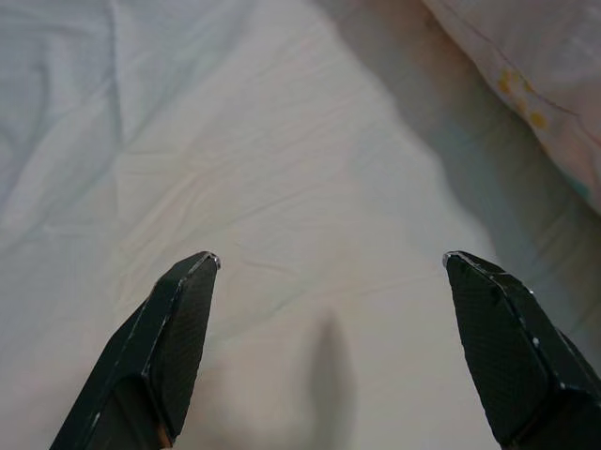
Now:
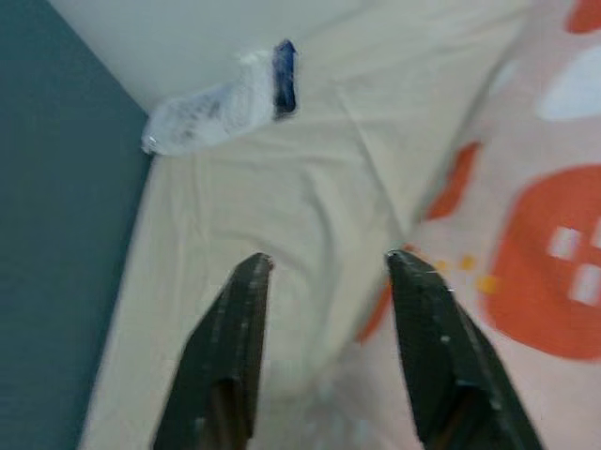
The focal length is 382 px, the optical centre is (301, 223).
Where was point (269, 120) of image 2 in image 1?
out of view
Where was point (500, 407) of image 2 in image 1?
on the gripper
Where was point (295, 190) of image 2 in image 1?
[24, 61]
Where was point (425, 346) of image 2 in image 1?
on the gripper
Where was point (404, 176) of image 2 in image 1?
[143, 49]
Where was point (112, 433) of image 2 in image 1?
out of view
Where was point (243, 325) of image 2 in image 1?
on the gripper
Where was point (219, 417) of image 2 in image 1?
on the gripper
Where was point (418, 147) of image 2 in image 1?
[165, 23]
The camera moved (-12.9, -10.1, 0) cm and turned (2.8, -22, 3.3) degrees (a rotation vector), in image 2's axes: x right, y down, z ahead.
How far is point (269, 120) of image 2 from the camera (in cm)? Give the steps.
Match in image 1: out of view, so can't triangulate
Depth by eye ~ 65.6 cm
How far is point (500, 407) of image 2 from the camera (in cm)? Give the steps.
Match in image 1: it moves with the camera, so can't triangulate
Depth by eye ~ 6.3 cm
